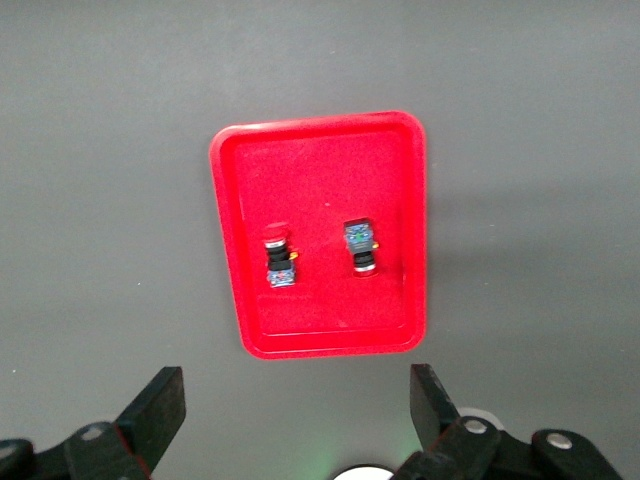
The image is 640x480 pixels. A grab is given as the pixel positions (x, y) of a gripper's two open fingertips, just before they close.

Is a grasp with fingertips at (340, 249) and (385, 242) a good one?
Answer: Yes

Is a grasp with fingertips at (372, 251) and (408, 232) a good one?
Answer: No

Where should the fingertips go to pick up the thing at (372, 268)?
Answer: [[342, 251], [384, 243]]

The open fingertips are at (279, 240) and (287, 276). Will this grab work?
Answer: No

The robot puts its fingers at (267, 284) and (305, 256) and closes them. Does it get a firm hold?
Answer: Yes

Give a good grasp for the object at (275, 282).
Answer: [[261, 261], [304, 255]]

